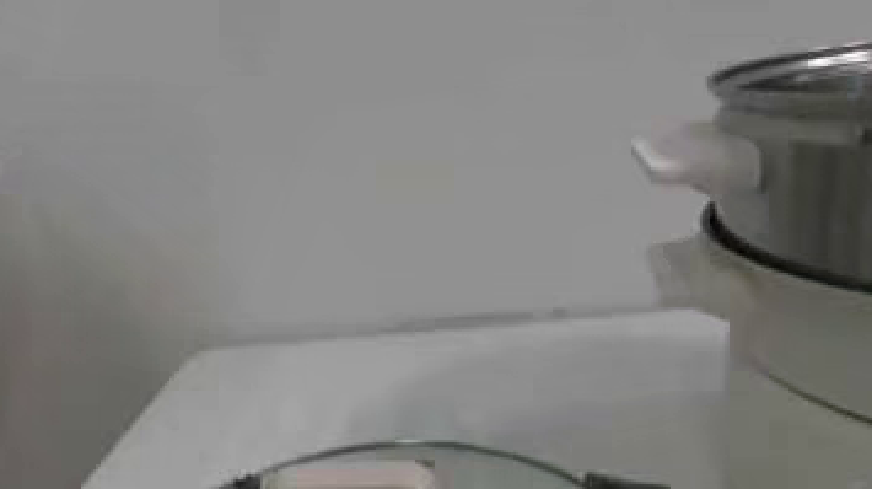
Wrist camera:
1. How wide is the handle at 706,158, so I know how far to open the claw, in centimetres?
The handle at 706,158: about 5.1 centimetres.
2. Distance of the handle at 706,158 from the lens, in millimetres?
I'd estimate 351 millimetres.
